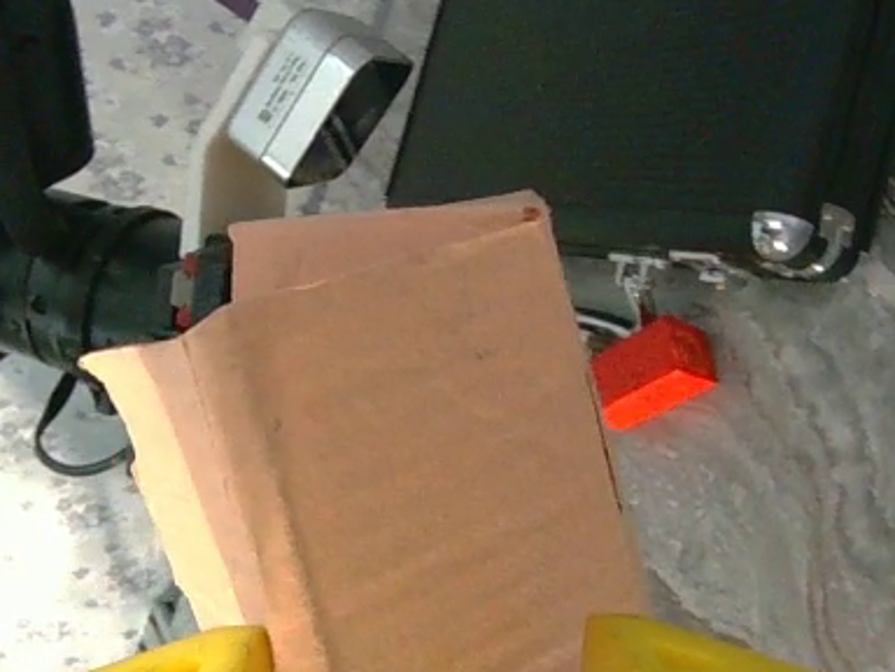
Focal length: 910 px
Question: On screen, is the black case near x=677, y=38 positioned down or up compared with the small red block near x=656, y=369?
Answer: up

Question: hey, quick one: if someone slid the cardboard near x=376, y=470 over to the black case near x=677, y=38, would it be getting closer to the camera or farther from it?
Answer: farther

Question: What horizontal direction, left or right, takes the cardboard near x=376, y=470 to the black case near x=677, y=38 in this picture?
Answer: right

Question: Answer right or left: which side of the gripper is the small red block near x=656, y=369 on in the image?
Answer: right

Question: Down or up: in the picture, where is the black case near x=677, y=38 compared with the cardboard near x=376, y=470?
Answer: up

